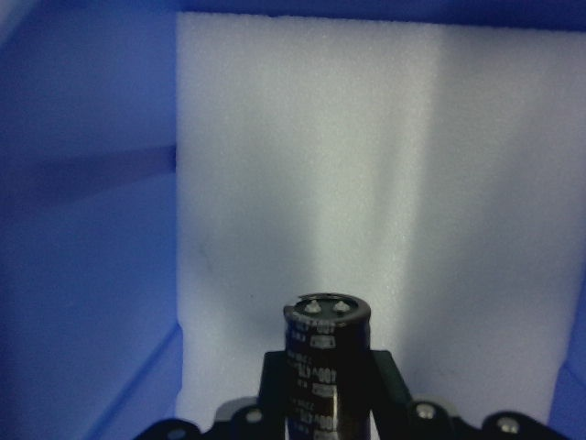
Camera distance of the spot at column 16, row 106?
approximately 10.1 centimeters
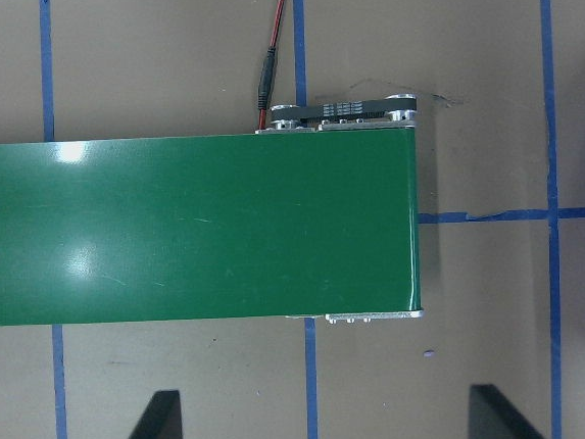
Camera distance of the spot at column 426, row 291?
approximately 45.4 centimeters
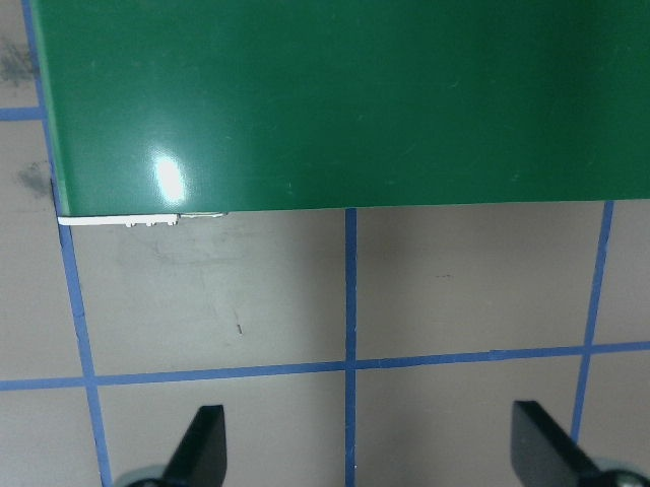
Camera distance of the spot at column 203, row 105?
approximately 31.5 centimeters
